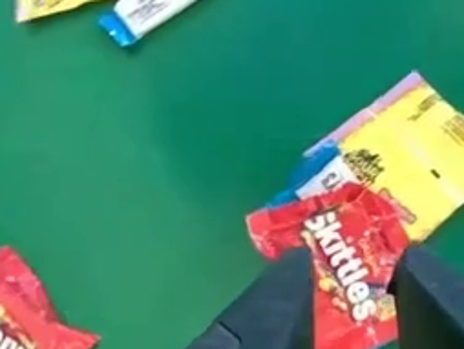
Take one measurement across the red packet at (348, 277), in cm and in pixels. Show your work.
Actual size: about 7.7 cm
Edge pixels: (310, 198), (381, 344)
Size in pixels = sqrt((381 - 310)^2 + (344 - 198)^2) = 162 px
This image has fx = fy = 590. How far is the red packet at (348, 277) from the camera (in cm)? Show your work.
Depth = focal length * actual size / size in pixels = 590 * 7.7 / 162 = 28.0 cm
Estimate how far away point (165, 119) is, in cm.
35.2
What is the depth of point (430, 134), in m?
0.322
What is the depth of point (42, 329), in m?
0.298
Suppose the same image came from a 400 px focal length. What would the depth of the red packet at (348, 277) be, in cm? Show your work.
Depth = focal length * actual size / size in pixels = 400 * 7.7 / 162 = 19.0 cm
